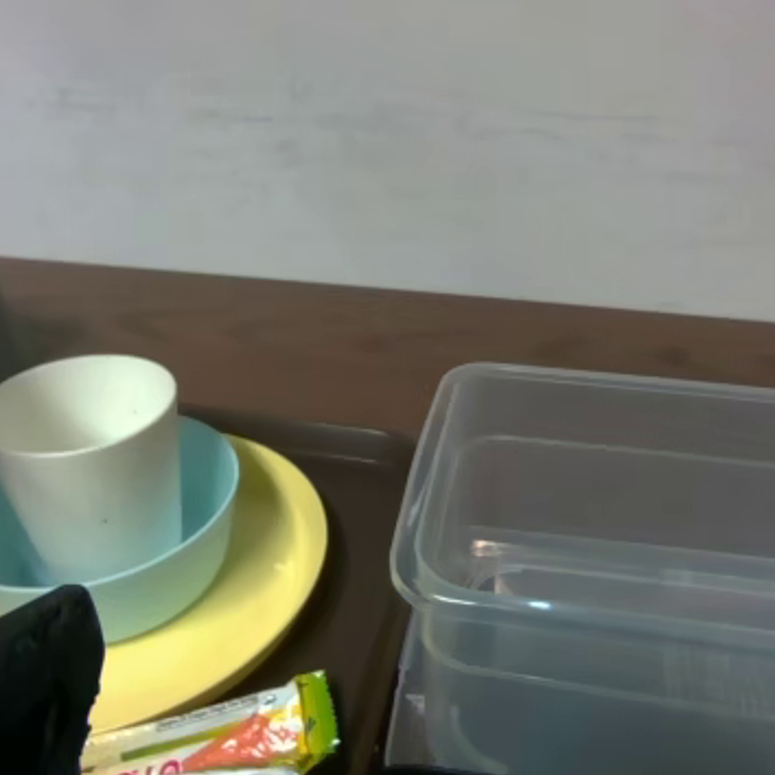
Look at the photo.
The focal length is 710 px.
Hey, the gripper's getting a bit close to the small yellow-green plastic snack wrapper near x=252, y=741 — which way should it scoot sideways to back off?
right
Which vertical direction in the image should the gripper move in to avoid contact with the small yellow-green plastic snack wrapper near x=252, y=741?
up
